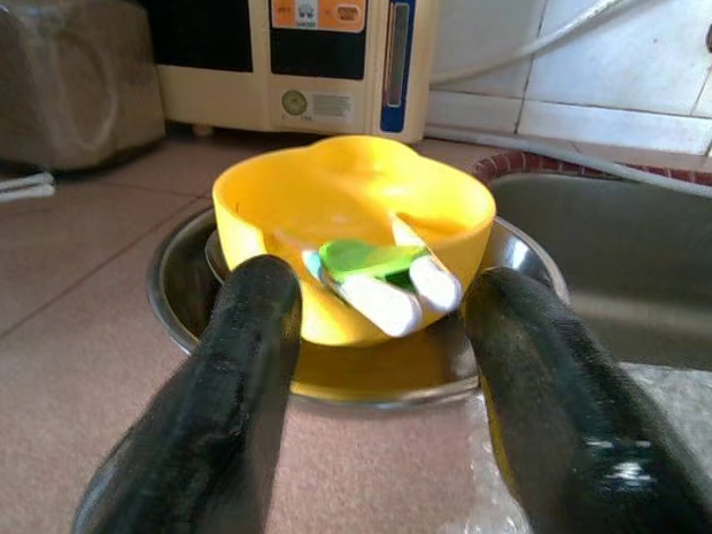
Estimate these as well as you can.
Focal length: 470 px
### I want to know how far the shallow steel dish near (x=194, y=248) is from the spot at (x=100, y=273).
7 centimeters.

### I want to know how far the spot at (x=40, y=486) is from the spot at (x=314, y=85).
30 centimeters.

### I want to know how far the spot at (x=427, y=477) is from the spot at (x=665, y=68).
49 centimeters.

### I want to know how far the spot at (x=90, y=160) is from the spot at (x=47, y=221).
6 centimeters.

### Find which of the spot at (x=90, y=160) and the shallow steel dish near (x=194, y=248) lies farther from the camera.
The spot at (x=90, y=160).

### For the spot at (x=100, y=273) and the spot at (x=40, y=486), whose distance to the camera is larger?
The spot at (x=100, y=273).

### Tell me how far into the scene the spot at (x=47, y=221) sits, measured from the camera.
27 centimeters.

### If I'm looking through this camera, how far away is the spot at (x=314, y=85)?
35 centimeters.

